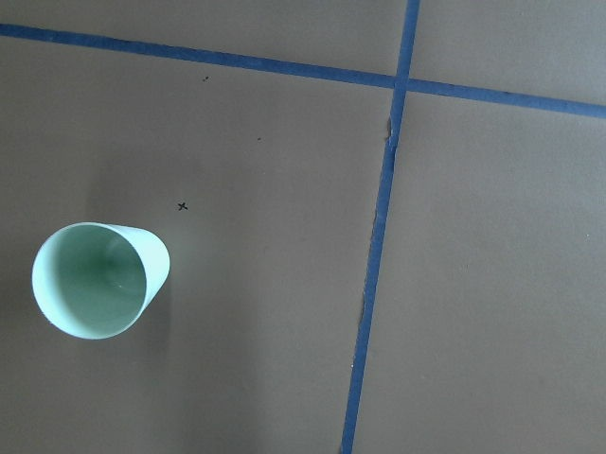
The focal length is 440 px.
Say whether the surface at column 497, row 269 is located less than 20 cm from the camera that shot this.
no
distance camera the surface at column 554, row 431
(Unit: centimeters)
38.1 cm
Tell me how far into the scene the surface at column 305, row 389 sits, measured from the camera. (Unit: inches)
14.8 in
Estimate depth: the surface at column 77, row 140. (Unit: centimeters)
35.8 cm
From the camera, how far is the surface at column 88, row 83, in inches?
14.0 in
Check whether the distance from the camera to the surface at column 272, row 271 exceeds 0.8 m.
no
